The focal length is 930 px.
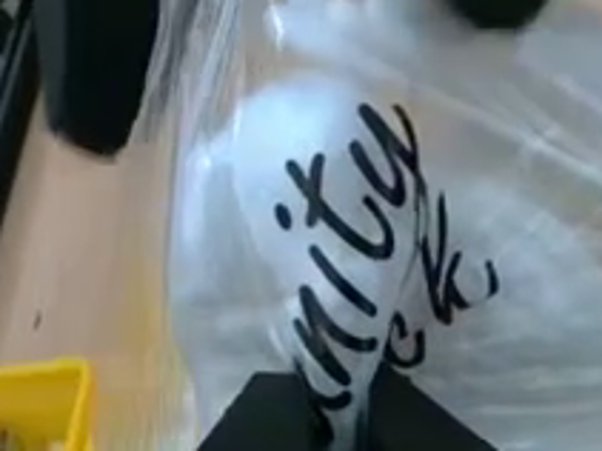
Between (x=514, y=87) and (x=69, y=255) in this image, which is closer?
(x=514, y=87)

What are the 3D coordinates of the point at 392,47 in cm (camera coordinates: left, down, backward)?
(-1.1, -2.3, -11.8)

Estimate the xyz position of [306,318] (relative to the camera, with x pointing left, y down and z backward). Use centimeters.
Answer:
(0.0, 1.0, -10.4)

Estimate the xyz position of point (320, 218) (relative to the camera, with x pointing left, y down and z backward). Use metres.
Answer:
(-0.002, -0.001, -0.106)

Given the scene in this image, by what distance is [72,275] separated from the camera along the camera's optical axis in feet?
1.483

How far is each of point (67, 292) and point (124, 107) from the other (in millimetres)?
329

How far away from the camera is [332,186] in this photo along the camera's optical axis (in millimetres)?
107

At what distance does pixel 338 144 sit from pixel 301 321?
0.071 feet

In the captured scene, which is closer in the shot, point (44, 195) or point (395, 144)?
point (395, 144)

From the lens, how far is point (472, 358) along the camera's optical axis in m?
0.115

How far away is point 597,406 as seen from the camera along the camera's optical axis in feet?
0.396

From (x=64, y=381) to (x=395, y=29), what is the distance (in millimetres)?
265

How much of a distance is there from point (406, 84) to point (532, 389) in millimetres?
41

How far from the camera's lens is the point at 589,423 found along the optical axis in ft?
0.395

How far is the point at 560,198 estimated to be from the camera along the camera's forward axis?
0.121 metres

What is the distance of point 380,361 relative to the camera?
0.104 metres

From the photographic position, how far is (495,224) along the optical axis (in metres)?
0.117

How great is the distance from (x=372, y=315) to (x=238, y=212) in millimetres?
20

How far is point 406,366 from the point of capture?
4.37 inches

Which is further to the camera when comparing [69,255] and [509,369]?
[69,255]
